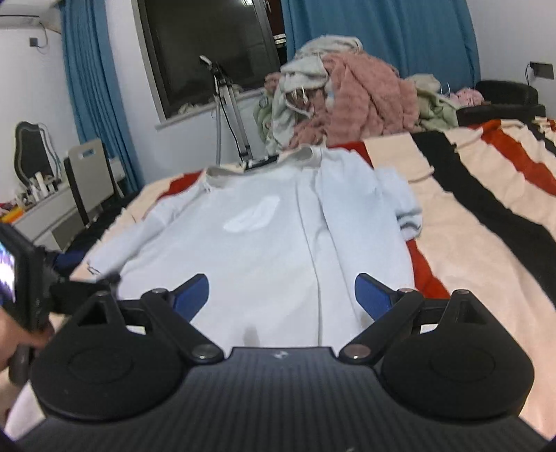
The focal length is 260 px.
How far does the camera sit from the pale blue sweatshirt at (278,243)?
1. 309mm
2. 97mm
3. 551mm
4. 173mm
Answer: 1.
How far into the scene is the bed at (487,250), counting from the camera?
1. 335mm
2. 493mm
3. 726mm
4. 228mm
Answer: 4.
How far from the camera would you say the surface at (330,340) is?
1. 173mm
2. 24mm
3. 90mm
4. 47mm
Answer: 1.
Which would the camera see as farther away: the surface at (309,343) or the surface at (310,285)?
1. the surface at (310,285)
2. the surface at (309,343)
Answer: 1.
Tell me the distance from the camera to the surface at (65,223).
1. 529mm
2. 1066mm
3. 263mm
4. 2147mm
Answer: 2.
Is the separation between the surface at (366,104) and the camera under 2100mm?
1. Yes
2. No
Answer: 1.
